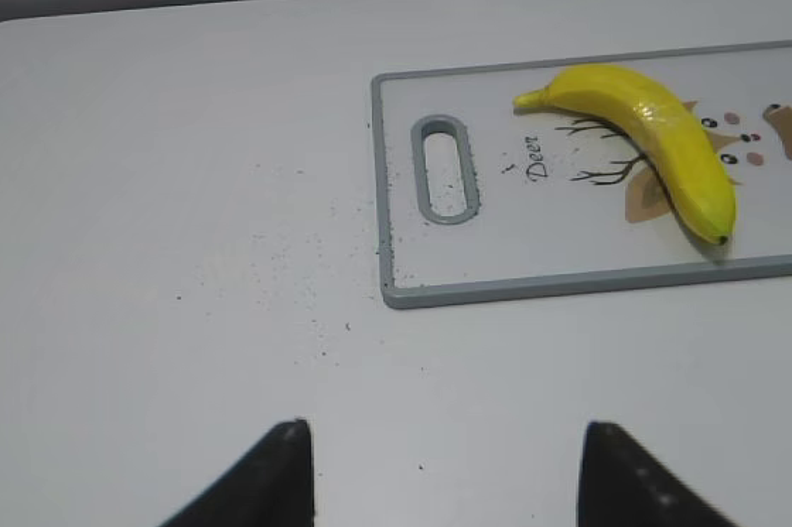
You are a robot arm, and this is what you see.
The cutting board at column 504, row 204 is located 353 millimetres from the end effector's fingertips.
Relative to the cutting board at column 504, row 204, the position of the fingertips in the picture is lower.
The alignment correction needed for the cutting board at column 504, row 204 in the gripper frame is 42 millimetres to the right and 34 millimetres down.
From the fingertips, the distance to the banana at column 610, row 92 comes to 413 millimetres.
